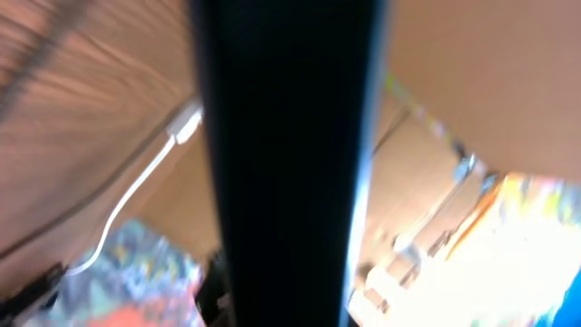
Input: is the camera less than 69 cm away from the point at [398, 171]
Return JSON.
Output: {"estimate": false}
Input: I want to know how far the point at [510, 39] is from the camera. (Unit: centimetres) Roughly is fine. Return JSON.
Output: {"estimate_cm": 48}
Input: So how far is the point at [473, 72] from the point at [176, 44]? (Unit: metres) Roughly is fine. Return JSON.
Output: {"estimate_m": 0.59}
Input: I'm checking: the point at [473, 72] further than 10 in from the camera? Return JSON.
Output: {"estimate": true}
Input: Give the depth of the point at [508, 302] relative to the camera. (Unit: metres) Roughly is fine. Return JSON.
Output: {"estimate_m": 1.10}
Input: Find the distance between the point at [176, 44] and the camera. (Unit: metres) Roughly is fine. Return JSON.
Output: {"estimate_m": 0.28}
